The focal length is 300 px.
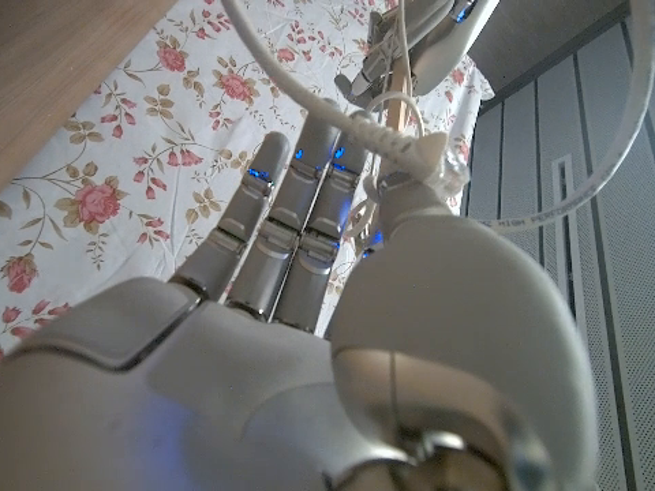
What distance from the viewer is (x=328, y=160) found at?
0.401 feet

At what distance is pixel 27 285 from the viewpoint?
34.5 cm

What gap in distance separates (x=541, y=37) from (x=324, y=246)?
264.3 centimetres

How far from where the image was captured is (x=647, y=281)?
1.161 meters

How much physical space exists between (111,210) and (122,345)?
463mm

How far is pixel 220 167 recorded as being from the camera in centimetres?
53.4

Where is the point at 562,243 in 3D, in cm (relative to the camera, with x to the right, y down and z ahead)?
(102.1, -0.6, 145.2)

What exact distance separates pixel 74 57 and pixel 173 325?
0.478 meters

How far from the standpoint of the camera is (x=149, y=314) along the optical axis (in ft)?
0.209

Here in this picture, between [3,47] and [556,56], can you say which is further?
[556,56]

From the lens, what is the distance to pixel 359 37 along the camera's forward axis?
865 millimetres

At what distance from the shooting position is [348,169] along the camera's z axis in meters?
0.123

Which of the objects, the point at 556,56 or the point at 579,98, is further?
the point at 556,56

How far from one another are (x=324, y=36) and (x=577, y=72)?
1.821 meters

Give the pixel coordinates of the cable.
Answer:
(370,130)

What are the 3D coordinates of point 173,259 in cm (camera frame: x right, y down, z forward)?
(-24.4, 2.1, 45.4)

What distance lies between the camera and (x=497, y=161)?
6.615ft

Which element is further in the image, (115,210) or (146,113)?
(146,113)
